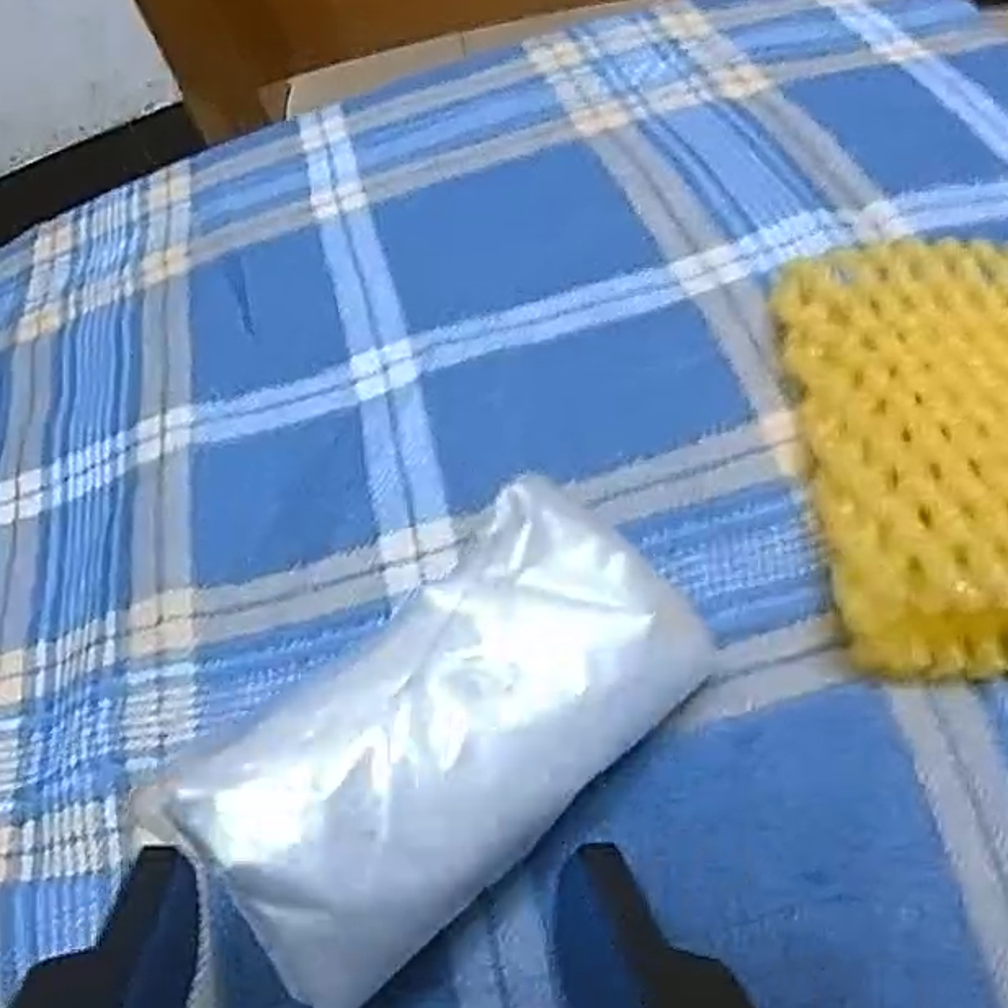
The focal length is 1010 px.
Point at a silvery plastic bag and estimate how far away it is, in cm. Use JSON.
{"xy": [432, 749], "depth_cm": 11.8}
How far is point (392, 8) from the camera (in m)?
1.39
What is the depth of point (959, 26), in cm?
19.9
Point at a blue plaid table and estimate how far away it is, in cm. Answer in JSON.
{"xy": [938, 953], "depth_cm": 10.6}
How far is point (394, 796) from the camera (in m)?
0.12
